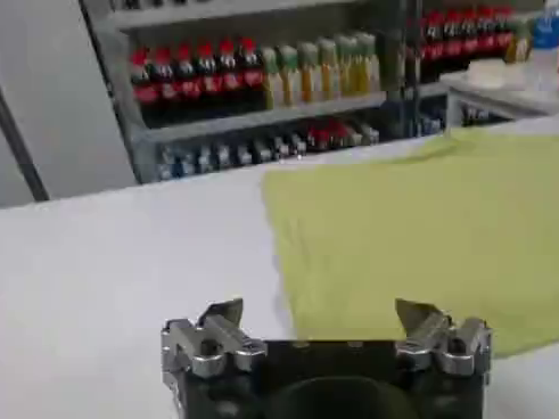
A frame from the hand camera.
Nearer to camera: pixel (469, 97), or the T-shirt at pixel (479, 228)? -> The T-shirt at pixel (479, 228) is closer to the camera.
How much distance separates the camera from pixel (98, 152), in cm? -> Roughly 187.7 centimetres.
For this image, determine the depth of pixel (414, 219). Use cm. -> Its depth is about 43.8 centimetres.
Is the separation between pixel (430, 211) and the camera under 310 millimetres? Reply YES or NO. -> NO
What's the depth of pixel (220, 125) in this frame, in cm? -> Its depth is about 132.5 centimetres.
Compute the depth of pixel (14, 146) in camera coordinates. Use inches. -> Around 71.6 inches.
